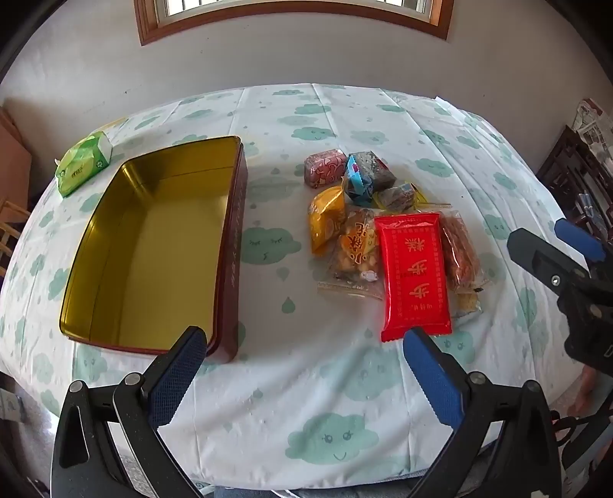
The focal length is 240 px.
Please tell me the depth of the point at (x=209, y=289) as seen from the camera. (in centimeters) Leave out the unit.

19.9

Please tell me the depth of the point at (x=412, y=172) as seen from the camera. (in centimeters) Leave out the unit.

28.9

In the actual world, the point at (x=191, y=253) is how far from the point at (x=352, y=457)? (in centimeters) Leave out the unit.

23.3

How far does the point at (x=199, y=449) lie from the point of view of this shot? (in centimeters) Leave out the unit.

12.7

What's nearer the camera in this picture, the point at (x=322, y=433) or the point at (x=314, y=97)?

point at (x=322, y=433)

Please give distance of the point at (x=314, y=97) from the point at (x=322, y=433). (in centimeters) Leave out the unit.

54.3

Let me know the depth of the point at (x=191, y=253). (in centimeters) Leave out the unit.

21.7

